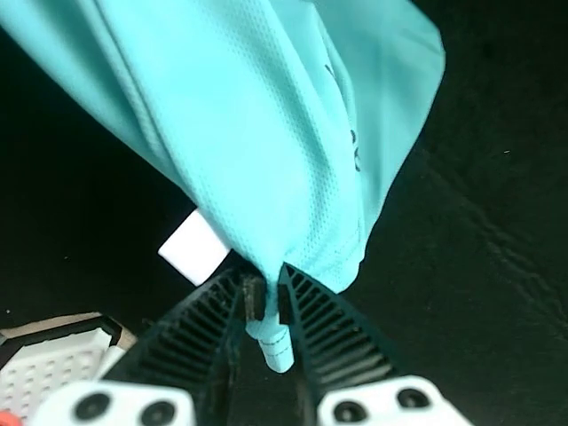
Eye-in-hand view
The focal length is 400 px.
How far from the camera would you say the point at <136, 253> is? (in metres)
~0.236 meters
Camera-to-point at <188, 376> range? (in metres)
~0.084 meters
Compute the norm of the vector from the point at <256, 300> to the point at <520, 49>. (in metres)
~0.211 meters
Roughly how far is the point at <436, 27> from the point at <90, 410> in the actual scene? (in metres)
~0.229 meters
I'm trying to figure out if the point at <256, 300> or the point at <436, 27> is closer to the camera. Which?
The point at <256, 300>
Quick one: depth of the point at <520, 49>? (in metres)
~0.226 meters
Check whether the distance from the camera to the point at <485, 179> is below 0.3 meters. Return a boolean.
True
